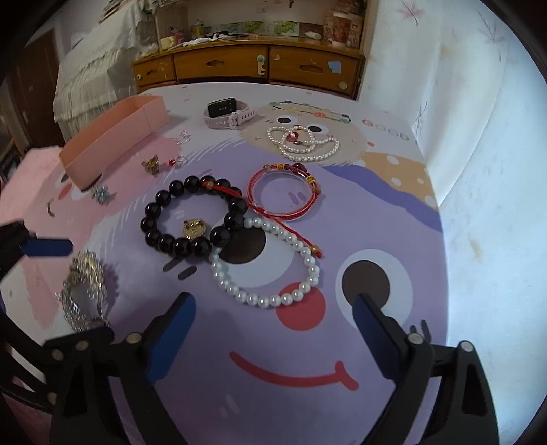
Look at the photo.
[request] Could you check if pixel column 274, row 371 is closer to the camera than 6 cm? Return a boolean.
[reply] false
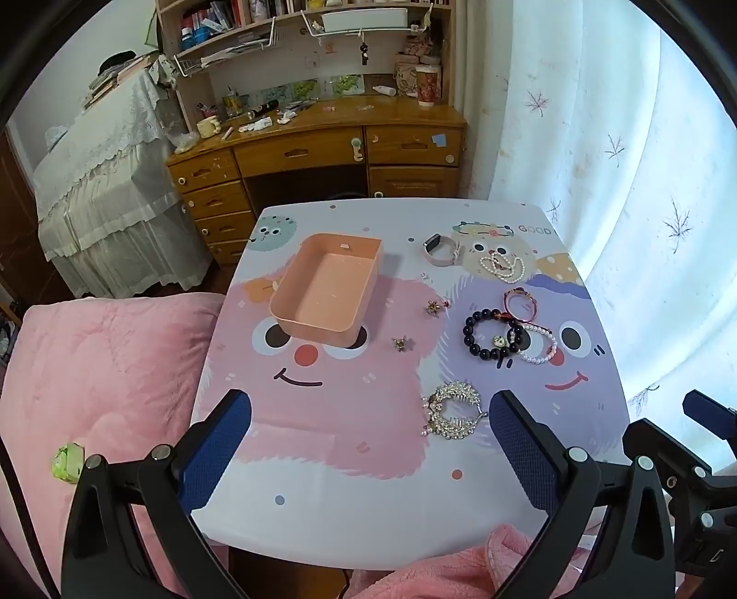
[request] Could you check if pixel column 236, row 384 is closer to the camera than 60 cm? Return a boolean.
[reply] true
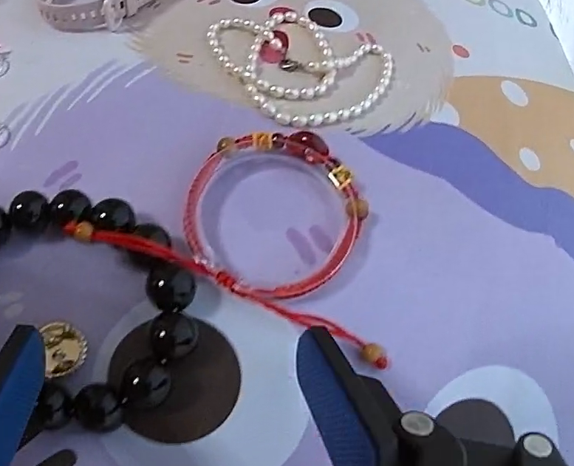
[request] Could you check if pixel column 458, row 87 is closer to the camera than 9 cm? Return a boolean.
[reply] false
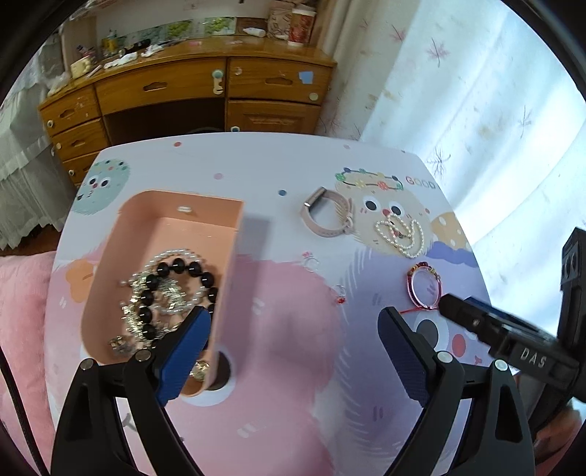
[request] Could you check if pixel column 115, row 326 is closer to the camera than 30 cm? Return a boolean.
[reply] true
